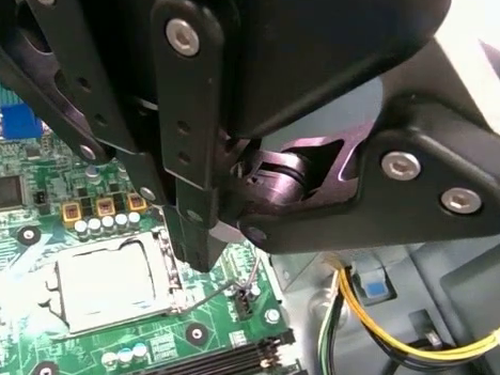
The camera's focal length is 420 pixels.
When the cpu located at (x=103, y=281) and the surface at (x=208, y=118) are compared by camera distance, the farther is the cpu located at (x=103, y=281).
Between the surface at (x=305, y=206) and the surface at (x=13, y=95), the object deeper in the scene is the surface at (x=13, y=95).
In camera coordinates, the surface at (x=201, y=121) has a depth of 80 mm.
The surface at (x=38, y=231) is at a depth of 226 mm.
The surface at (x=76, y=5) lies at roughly 67 mm from the camera.
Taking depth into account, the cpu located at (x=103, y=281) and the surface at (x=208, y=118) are 165 mm apart.
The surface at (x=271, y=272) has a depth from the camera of 259 mm.
